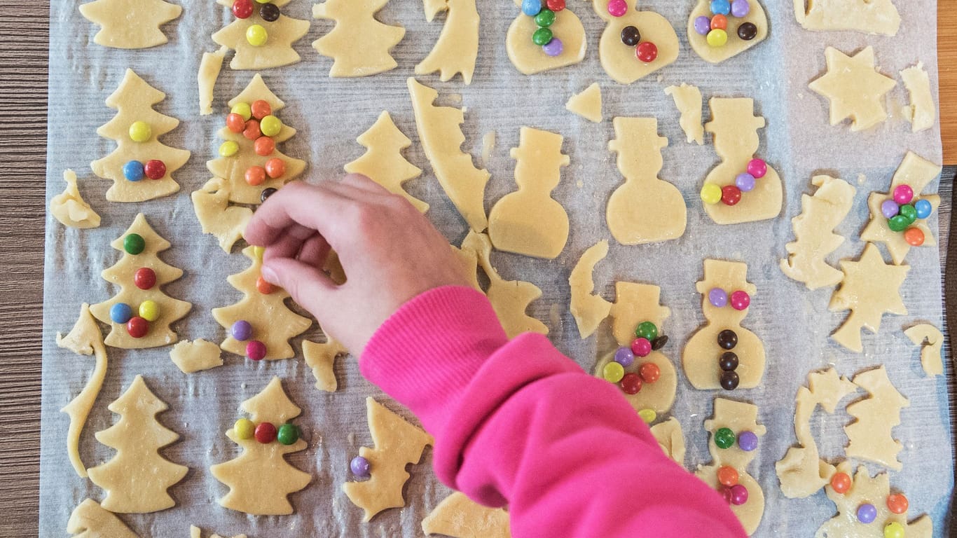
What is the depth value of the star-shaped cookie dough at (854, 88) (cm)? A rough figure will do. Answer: 50 cm
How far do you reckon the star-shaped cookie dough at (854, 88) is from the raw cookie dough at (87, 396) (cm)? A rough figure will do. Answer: 46 cm
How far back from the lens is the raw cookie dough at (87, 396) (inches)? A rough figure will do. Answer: 18 in
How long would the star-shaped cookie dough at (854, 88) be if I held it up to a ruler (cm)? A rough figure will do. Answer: 5 cm
